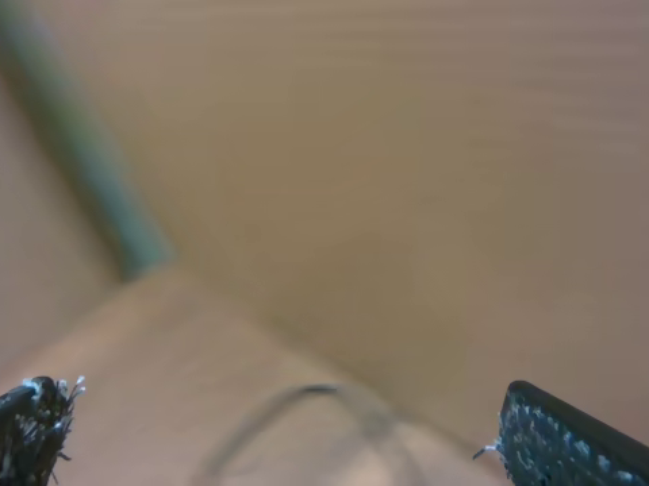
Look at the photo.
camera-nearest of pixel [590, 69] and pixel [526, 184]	pixel [590, 69]
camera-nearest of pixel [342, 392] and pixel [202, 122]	pixel [202, 122]
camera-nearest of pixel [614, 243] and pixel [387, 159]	pixel [614, 243]
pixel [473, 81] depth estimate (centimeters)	17.1
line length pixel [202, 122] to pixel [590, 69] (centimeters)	25.4
